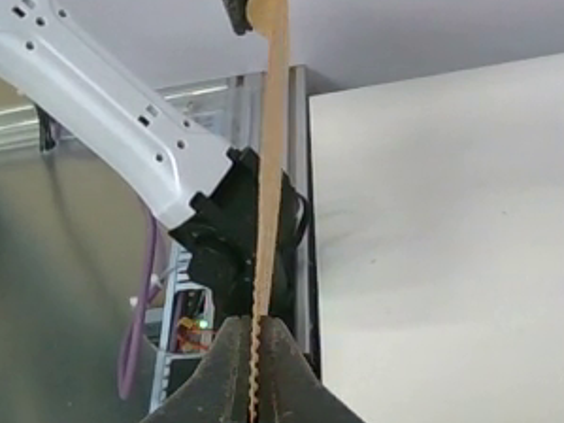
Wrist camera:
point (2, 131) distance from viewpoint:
86.5 cm
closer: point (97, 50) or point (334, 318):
point (97, 50)
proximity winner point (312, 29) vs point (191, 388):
point (191, 388)
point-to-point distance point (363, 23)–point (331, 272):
29.9 cm
